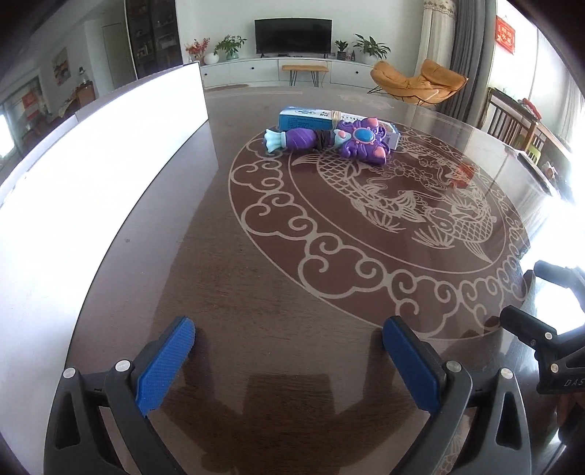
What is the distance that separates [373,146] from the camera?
19.5cm

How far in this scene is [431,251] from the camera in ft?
0.476

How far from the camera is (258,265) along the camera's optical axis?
141mm

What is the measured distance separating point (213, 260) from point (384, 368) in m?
0.123

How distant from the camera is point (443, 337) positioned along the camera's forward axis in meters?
0.108

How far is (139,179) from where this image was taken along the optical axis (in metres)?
0.179

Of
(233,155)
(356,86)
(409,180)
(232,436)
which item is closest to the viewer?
(232,436)

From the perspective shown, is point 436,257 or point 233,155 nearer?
point 436,257

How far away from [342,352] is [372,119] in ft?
0.722

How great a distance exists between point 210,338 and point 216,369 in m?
0.018

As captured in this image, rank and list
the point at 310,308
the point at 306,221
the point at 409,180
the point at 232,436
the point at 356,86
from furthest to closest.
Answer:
the point at 356,86, the point at 409,180, the point at 306,221, the point at 310,308, the point at 232,436

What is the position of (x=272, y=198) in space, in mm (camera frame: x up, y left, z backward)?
(44, 11, -177)

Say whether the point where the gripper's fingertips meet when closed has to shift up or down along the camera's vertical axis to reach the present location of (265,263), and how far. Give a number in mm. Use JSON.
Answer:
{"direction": "up", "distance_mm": 28}

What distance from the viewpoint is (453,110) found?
1571 mm

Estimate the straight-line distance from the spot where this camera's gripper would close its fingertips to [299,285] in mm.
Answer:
18

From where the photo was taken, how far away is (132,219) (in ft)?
0.557

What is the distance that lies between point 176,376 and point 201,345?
0.024 metres

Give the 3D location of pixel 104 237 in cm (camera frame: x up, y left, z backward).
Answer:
(1.4, 15.2, -14.3)

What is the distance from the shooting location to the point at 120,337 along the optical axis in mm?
109

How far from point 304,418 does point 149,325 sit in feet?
0.341

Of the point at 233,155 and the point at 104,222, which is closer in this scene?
the point at 104,222

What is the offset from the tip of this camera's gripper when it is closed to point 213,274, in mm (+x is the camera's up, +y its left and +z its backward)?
(21, 46, -7)

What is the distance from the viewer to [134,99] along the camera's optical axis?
0.136 metres

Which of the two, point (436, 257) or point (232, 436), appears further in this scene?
point (436, 257)

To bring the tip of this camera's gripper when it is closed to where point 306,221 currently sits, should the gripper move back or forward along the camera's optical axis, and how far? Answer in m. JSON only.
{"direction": "forward", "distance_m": 0.031}

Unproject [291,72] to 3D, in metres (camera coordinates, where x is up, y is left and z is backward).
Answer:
(2.081, -0.058, -1.968)

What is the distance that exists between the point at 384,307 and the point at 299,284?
53mm
